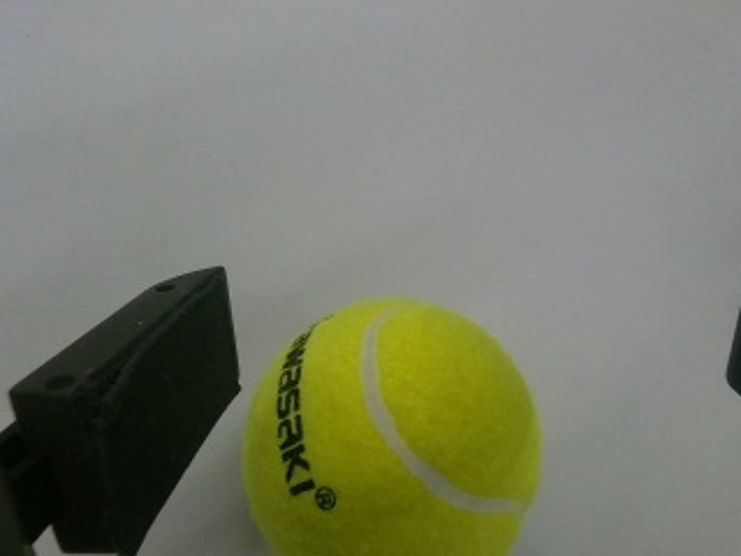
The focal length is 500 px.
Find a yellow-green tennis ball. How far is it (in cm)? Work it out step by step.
Location: (392, 436)
Endpoints: (248, 427), (538, 427)
Apparent span = 538 - 248 = 290 px
True span: about 5.4 cm
Distance = focal length * true span / apparent span = 500 * 5.4 / 290 = 9.3 cm
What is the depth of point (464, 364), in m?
0.10
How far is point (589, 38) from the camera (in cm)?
26.1
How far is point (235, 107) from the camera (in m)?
0.18
